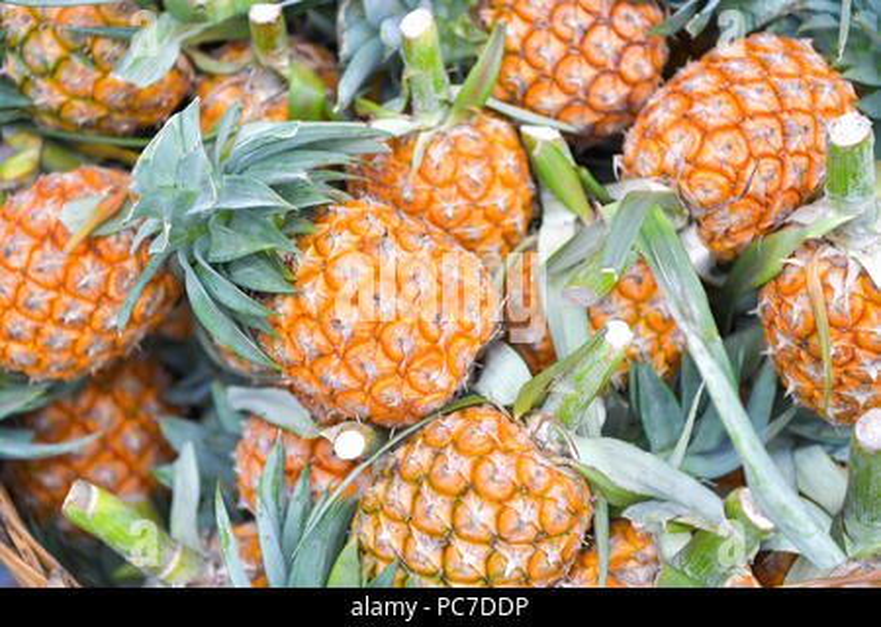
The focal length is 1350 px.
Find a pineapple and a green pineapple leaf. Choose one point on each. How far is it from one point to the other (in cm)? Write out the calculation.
Pineapple: at (316, 271), depth ≈ 62.2 cm
Green pineapple leaf: at (273, 516), depth ≈ 63.1 cm
Offset in the image plane ≈ 11.6 cm
Depth offset = 63.1 - 62.2 = 0.9 cm
Distance = sqrt(offset in the image plane^2 + depth offset^2) = sqrt(11.6^2 + 0.9^2) = 11.6 cm
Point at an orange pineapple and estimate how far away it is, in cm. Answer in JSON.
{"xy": [472, 506], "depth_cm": 60.2}
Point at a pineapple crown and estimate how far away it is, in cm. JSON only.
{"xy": [235, 210], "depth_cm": 62.2}
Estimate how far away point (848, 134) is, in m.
0.593
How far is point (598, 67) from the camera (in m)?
0.691
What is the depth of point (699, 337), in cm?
63.5
